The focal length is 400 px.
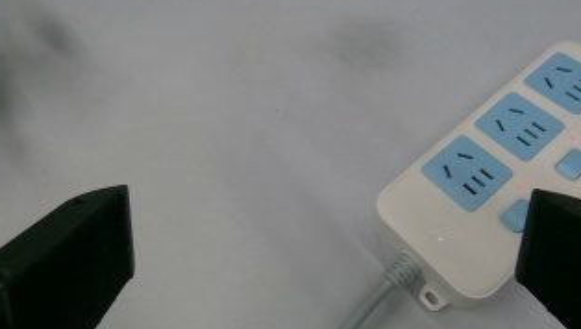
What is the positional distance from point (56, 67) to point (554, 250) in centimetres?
37.4

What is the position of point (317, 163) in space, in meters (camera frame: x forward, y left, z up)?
(0.257, -0.017, 0.000)

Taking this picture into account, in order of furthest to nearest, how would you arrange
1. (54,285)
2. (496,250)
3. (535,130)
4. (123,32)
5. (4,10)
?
(4,10)
(123,32)
(535,130)
(496,250)
(54,285)

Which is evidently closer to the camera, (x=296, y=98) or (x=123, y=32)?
(x=296, y=98)

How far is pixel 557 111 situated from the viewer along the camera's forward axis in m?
0.220

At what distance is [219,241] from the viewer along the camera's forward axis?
24.1 cm

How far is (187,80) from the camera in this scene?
1.012 ft

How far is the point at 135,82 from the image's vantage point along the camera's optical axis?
31.6cm

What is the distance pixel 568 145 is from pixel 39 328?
0.783 feet

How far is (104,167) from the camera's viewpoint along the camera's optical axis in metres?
0.280

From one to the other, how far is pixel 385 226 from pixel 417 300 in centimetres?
4.3

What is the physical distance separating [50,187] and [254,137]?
0.149m

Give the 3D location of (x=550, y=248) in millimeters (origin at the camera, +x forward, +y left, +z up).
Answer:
(84, -54, -18)

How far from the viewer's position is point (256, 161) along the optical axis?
0.867 feet

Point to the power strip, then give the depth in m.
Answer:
(530, 169), 0.206 m

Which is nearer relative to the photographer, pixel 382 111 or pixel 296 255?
pixel 296 255

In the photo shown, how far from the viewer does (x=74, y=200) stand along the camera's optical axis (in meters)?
0.083

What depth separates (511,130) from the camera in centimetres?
21.8
